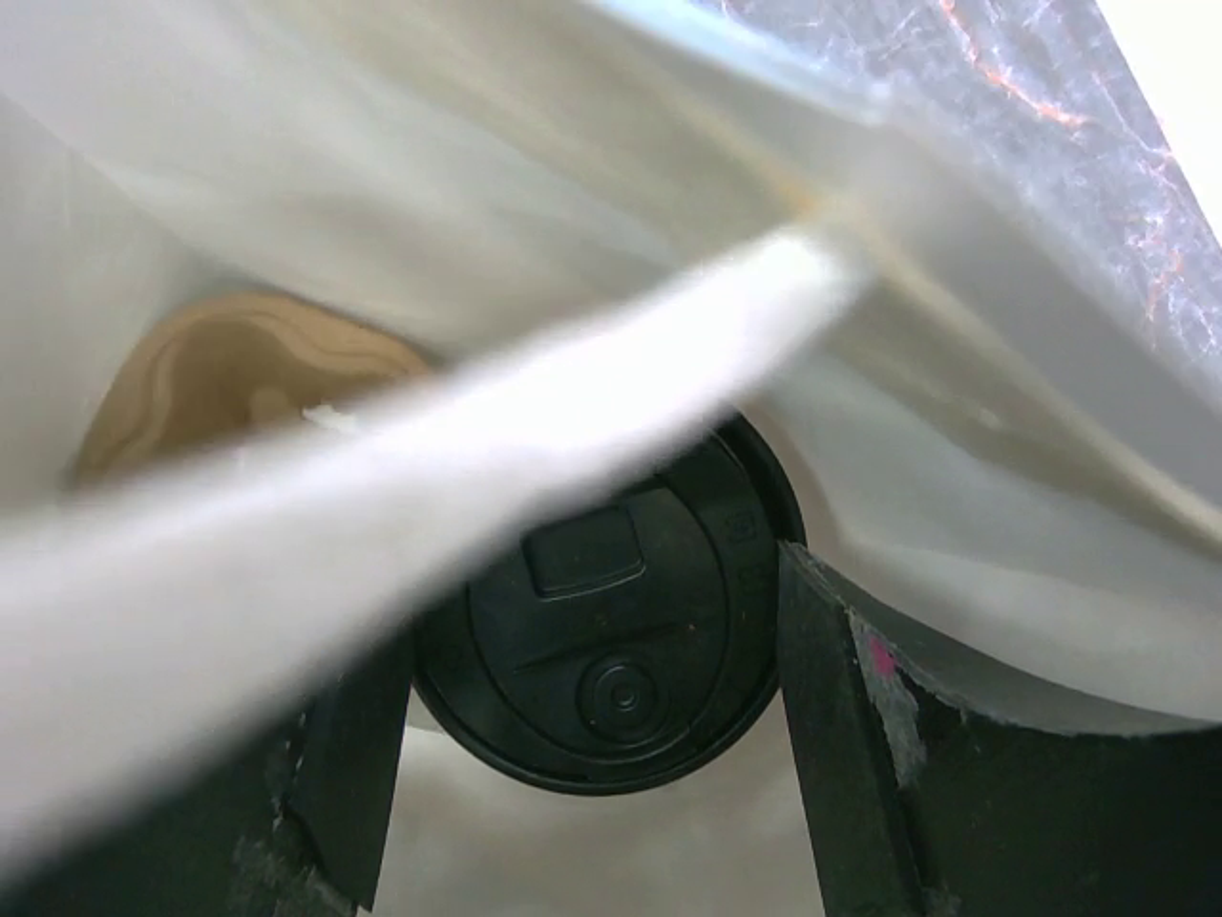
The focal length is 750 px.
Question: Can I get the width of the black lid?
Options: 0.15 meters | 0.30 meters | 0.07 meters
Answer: 0.07 meters

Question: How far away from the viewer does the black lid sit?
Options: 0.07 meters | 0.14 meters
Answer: 0.14 meters

